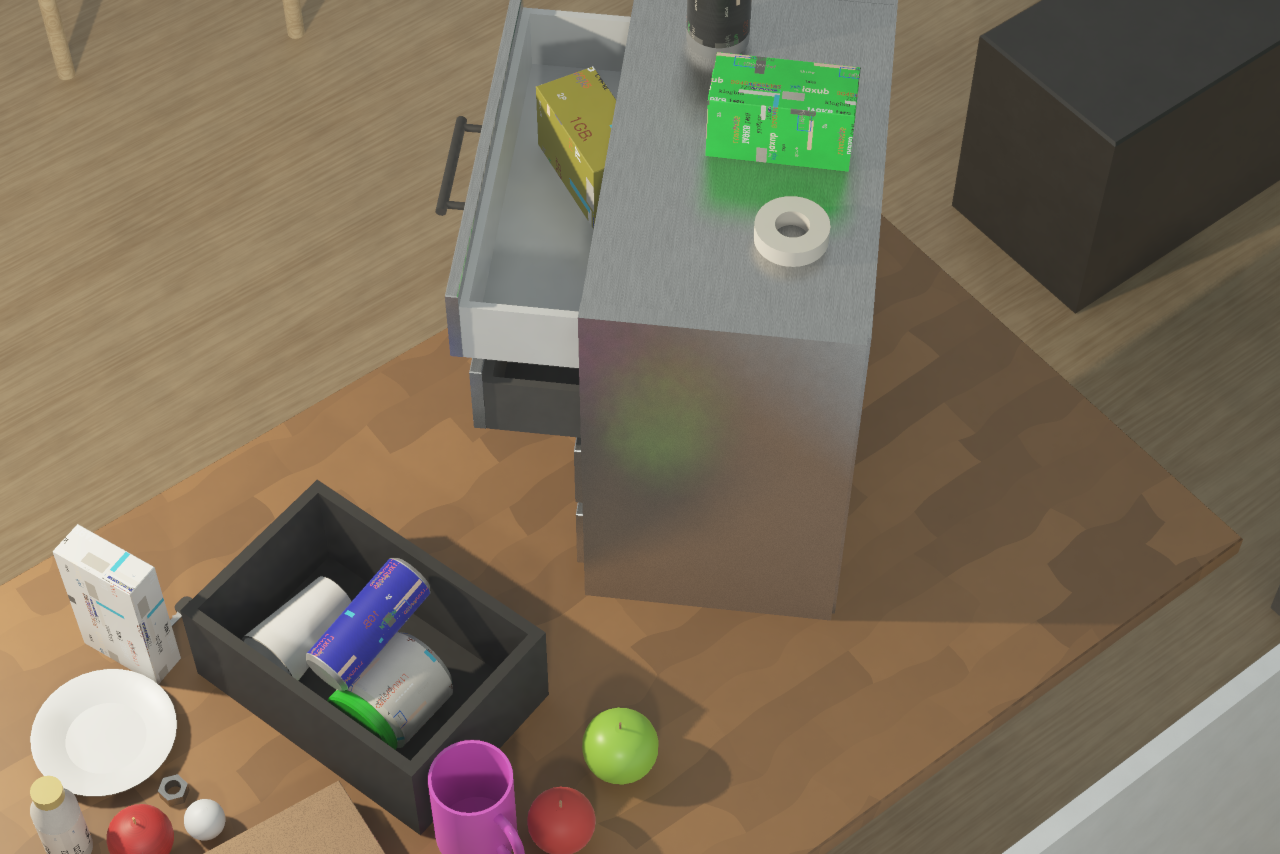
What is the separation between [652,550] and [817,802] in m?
0.301

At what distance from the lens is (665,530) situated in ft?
7.772

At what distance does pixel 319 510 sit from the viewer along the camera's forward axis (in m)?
2.435

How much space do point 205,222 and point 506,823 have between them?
171.8 cm

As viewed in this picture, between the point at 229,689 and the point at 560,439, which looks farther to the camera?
the point at 560,439

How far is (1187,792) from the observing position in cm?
228.6

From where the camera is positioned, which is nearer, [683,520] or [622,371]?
[622,371]

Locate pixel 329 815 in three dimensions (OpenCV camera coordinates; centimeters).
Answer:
(-29.9, 37.4, 228.3)

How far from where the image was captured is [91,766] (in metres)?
2.355

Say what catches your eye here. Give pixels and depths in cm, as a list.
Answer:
- ball (204, 819): 228.3 cm
- plate (103, 732): 237.8 cm

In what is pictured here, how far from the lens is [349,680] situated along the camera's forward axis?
2.292 m

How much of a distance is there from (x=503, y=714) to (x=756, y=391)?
430 mm

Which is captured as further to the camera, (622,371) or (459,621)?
(459,621)

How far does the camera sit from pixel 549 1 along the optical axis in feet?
13.087

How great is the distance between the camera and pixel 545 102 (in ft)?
7.581

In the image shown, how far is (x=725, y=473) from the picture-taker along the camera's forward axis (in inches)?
89.71

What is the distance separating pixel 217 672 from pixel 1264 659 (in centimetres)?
102.2

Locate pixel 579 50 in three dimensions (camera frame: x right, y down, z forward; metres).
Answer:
(-0.062, -0.387, 2.433)
